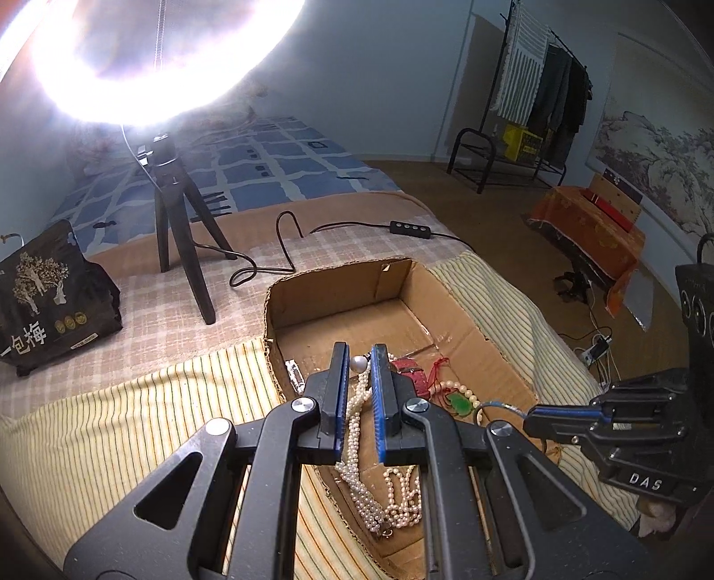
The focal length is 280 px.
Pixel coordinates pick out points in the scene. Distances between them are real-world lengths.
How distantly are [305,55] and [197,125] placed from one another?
816 millimetres

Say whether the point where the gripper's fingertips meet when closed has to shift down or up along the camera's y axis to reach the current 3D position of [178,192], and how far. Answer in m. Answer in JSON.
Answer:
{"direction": "up", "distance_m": 0.123}

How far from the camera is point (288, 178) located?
607 mm

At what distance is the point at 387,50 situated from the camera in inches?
48.50

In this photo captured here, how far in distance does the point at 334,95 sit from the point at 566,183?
8.540ft

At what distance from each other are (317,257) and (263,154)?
54.7 centimetres

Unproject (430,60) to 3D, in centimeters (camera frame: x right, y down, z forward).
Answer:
(49.6, -149.6, 136.9)

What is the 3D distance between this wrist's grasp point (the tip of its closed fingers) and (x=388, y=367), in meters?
0.03

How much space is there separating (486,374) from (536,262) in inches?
46.44

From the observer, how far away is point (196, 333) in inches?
10.22

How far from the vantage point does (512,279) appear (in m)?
1.00

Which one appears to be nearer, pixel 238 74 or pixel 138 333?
pixel 238 74

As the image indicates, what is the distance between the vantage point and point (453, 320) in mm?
263

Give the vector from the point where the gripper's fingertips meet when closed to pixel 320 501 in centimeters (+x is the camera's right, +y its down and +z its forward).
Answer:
(-2.8, 13.5, 3.1)

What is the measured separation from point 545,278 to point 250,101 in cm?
140.8

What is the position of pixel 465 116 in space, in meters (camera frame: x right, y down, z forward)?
(0.862, -1.327, 1.797)

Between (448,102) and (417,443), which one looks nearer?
(417,443)

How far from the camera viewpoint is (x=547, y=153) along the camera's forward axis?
5.959ft

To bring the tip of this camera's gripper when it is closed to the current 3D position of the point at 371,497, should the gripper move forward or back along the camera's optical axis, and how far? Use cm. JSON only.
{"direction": "forward", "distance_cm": 3.1}

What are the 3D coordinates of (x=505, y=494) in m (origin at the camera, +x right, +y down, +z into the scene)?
(0.034, 0.049, 0.042)

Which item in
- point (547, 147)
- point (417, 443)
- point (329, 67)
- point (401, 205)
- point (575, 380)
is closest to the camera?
point (417, 443)

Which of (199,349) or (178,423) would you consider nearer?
(178,423)

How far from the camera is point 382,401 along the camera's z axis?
0.267 feet

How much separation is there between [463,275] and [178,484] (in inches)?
15.70

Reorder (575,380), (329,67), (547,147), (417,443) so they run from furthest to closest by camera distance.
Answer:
1. (547,147)
2. (329,67)
3. (575,380)
4. (417,443)

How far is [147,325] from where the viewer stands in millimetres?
249

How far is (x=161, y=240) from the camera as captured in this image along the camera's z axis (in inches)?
10.97
